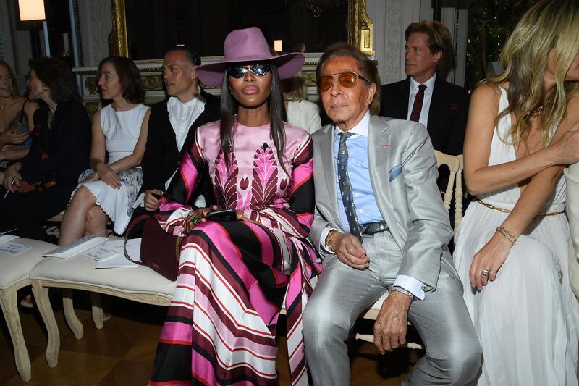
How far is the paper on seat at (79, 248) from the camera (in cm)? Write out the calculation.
Opposite edges: (43, 255), (108, 238)
Actual span ≈ 38.5 cm
Span in pixels = sqrt((108 - 43)^2 + (255 - 238)^2) = 67 px
Focal length ≈ 470 px
Depth = focal length * actual span / span in pixels = 470 * 38.5 / 67 = 270.1 cm
